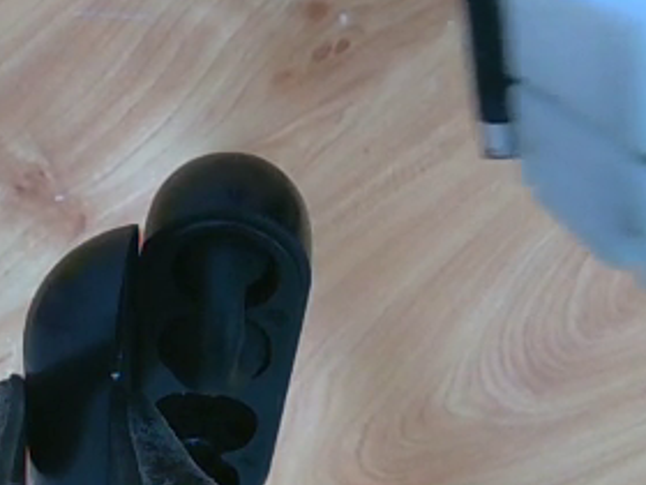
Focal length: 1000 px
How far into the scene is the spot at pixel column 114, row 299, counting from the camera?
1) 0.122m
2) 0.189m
1
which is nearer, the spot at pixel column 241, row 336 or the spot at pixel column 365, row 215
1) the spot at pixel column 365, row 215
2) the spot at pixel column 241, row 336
2
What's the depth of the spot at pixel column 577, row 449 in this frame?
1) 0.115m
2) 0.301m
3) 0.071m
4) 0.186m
2
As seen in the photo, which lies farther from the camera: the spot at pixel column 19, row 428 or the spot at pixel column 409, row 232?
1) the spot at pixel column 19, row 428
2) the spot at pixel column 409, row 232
2
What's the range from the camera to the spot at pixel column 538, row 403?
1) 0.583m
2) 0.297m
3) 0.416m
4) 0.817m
2
